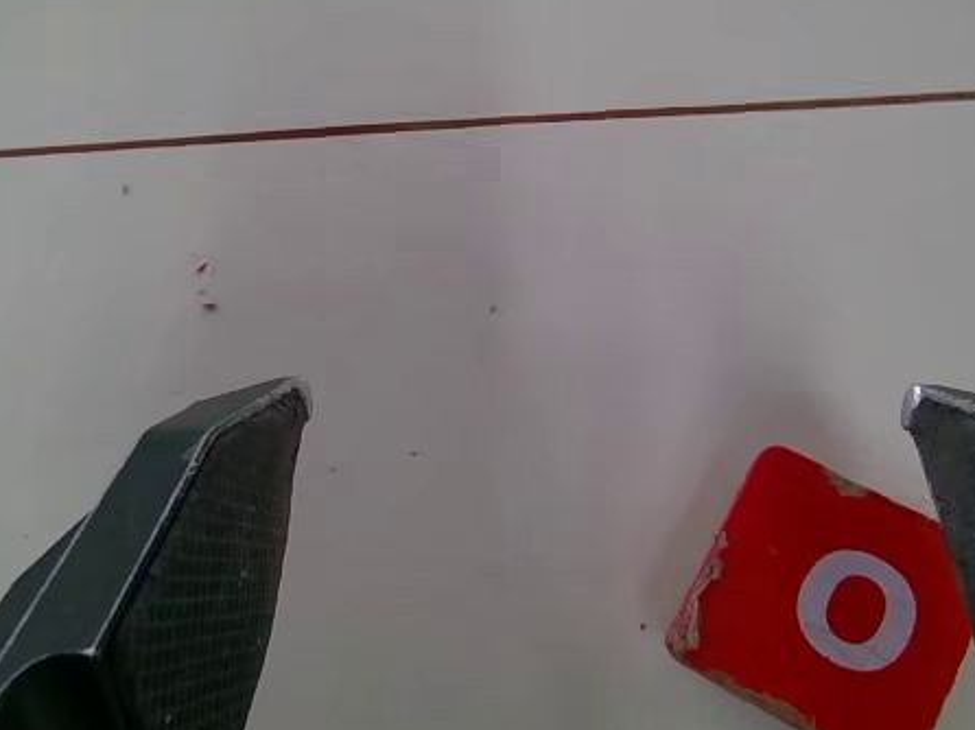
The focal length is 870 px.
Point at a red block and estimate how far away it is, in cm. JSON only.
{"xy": [823, 613], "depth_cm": 10.1}
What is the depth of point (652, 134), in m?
0.134
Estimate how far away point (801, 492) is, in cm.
10.5
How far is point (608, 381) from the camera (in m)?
0.120
